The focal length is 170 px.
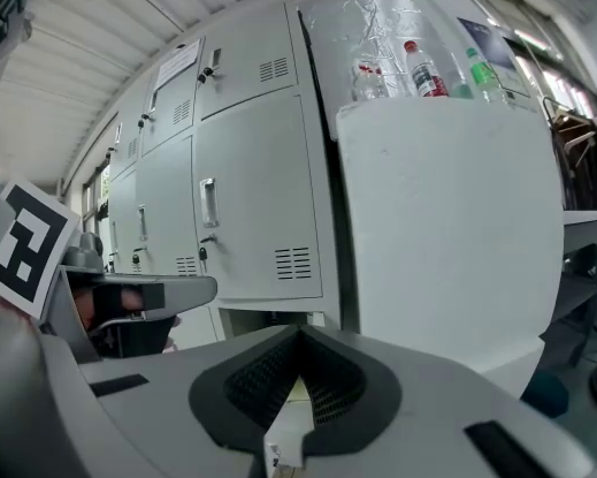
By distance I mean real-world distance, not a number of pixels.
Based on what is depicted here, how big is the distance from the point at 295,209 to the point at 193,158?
0.988 feet

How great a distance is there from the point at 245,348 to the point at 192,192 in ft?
1.388

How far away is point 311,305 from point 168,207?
1.450ft

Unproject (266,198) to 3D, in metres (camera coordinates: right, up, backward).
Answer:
(-0.063, 0.079, -0.332)

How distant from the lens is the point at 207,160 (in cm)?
35.8

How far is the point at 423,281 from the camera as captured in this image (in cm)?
22.7

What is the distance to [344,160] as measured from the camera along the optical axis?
0.806 feet

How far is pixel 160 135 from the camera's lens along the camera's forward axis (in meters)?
0.409

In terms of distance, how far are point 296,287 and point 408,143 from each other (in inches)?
12.48

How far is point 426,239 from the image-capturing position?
22.1 centimetres

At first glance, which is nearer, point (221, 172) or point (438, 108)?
point (438, 108)

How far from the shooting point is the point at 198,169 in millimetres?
366

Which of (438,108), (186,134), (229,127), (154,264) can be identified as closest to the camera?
(438,108)

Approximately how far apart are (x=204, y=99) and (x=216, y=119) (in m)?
0.101

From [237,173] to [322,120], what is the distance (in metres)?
0.213

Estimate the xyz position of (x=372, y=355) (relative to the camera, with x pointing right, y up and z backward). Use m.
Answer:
(0.034, -0.054, -0.067)

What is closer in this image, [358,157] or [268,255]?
[358,157]

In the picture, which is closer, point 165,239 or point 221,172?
point 221,172

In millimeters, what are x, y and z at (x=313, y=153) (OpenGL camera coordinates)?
(28, 161, -306)

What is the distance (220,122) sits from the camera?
34.7 centimetres

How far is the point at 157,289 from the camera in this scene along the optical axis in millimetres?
90

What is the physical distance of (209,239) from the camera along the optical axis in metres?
0.345

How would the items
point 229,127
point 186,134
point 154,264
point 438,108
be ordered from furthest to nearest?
point 154,264 > point 186,134 > point 229,127 > point 438,108
